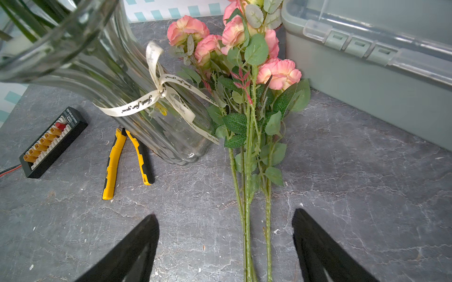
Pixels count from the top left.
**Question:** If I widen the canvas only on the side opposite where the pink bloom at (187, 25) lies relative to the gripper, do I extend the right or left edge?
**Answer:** right

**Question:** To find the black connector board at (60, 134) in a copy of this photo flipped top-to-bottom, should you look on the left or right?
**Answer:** left

